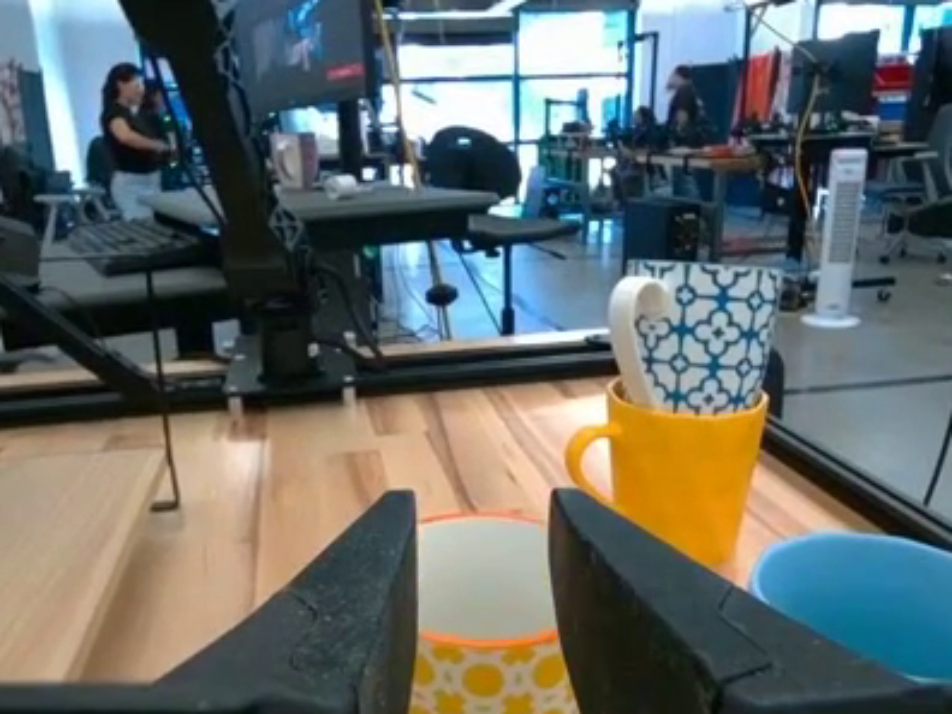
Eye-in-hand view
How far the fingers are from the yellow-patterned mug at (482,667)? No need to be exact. 5 inches.
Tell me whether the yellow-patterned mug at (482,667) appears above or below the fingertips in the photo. Below.
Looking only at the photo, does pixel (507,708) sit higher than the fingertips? No.
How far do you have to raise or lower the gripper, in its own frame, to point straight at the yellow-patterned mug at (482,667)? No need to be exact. Down by 4 inches.
